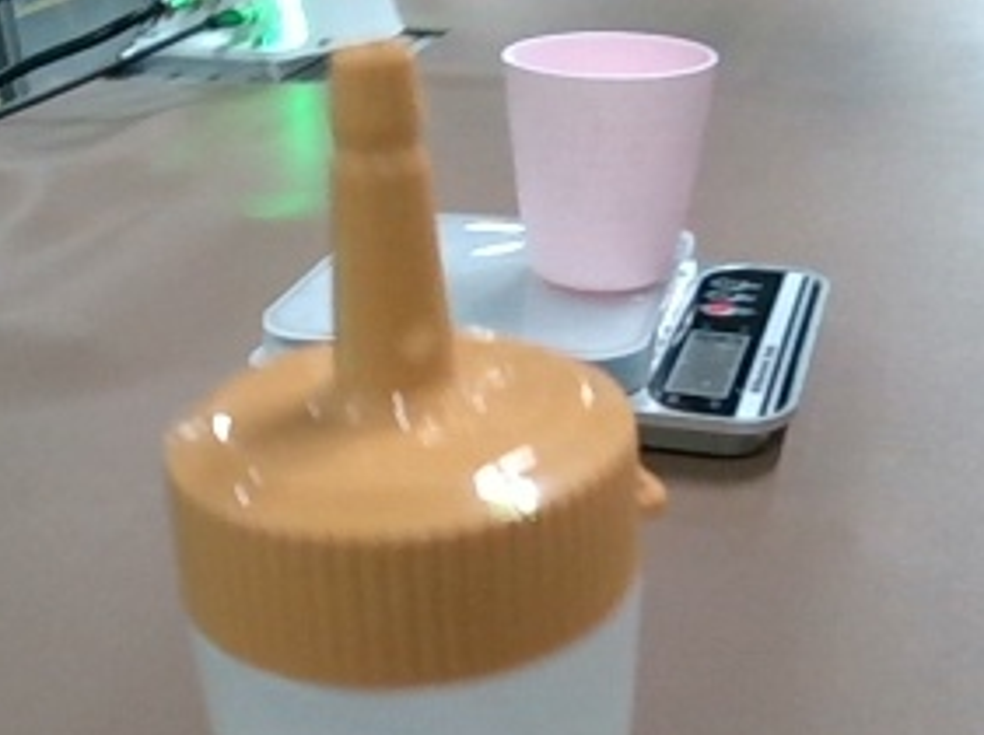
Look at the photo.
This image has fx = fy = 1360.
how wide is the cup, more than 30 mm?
Yes
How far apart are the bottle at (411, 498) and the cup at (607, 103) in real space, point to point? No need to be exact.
357 mm
